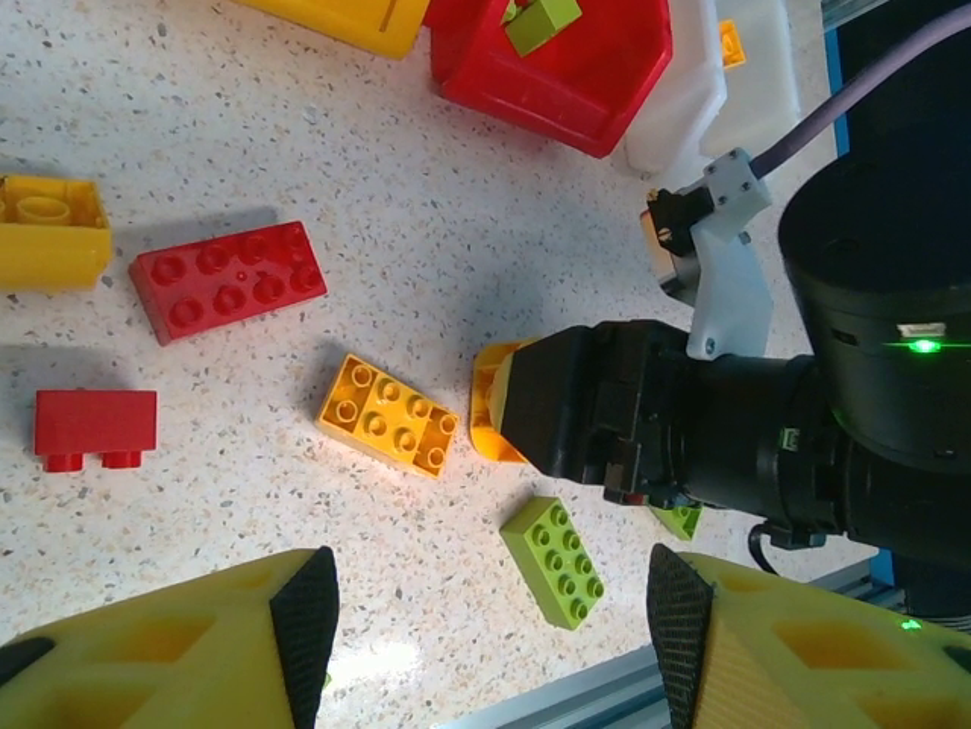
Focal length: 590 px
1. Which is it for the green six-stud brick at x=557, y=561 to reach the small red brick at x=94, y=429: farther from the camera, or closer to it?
closer
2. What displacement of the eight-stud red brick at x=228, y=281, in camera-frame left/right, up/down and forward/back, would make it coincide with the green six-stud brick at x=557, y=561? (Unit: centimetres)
right: 13.4, down: 13.4, forward: 8.7
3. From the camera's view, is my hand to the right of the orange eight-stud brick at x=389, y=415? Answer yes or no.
Yes
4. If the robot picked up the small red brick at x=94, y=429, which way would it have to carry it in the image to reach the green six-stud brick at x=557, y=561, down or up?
down
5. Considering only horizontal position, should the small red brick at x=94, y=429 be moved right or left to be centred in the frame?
right
